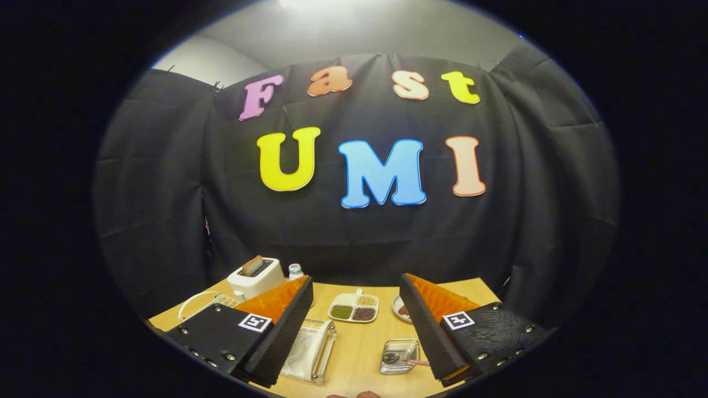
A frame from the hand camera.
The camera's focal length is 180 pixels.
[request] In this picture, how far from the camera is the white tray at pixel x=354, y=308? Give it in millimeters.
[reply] Approximately 514 mm.
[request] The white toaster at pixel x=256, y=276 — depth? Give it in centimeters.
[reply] I'd estimate 44.9 cm.
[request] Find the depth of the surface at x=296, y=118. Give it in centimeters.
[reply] Estimated at 70.7 cm.
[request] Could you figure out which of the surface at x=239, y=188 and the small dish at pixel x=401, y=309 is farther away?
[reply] I'd go with the surface at x=239, y=188.
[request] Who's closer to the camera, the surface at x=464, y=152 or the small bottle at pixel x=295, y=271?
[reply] The closer one is the small bottle at pixel x=295, y=271.
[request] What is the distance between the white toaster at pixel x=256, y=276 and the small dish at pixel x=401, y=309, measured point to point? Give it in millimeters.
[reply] That's roughly 473 mm.
